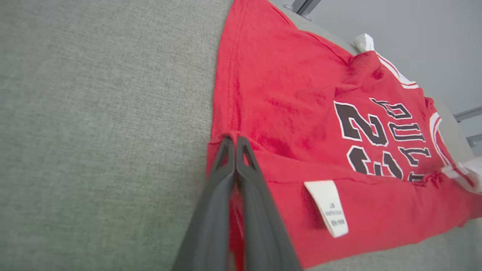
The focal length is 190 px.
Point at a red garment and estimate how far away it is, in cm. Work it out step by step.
Position in the image: (328, 115)
Endpoints: (223, 33), (422, 239)
Apparent size = sqrt((422 - 223)**2 + (239 - 33)**2) = 286 px
True size ~ 27.2 cm
Depth = focal length * true size / apparent size = 190 * 27.2 / 286 = 18.1 cm
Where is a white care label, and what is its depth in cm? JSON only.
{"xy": [322, 188], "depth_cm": 12.0}
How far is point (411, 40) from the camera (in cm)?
58.0
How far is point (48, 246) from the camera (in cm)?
8.0
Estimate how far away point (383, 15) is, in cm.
52.2
